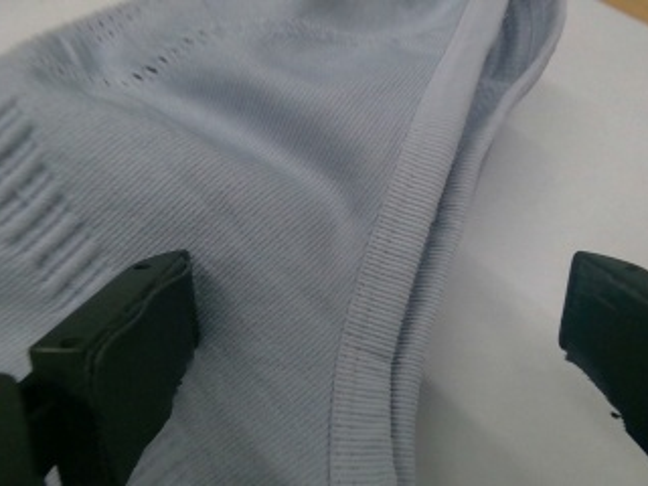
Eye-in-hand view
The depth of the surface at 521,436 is 11.8 centimeters.
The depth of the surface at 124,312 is 6.6 centimeters.
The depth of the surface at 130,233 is 8.8 centimeters.
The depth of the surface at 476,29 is 11.3 centimeters.
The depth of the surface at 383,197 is 10.2 centimeters.
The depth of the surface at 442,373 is 12.6 centimeters.
